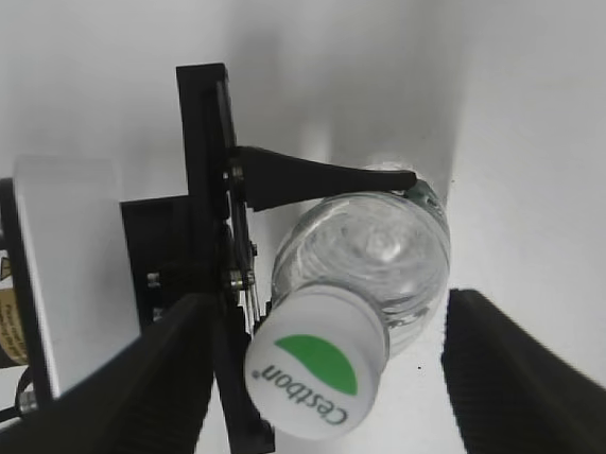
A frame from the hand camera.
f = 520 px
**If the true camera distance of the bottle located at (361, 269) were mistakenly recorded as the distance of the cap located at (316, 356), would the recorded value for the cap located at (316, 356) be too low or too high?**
too high

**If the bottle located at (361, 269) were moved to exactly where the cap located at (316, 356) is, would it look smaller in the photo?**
no

